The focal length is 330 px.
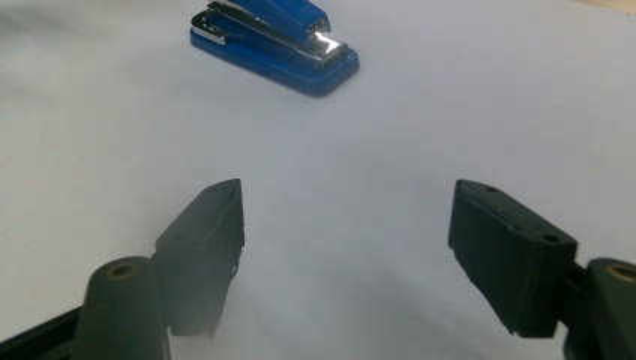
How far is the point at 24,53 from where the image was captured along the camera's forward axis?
0.836 ft

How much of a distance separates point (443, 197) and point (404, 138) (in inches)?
1.66

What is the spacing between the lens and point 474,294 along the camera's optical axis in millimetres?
127

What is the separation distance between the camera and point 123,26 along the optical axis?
0.278 meters

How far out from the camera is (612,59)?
0.736 ft

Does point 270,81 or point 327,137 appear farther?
point 270,81

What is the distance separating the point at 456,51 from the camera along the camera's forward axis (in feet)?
0.774

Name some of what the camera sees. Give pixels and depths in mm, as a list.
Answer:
- stapler (278, 36): 215 mm

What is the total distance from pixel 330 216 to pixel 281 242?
26 mm

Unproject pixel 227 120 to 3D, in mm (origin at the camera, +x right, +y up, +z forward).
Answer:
(-54, 35, 197)

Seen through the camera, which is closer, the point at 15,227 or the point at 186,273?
the point at 186,273

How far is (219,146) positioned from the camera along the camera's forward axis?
184 mm

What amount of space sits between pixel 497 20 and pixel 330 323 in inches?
10.68

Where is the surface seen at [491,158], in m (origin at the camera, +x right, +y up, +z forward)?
(0.092, 0.011, 0.171)

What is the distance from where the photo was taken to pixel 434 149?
0.176 m

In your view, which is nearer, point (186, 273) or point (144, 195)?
point (186, 273)

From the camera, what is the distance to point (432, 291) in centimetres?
12.8

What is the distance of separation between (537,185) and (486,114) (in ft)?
0.177
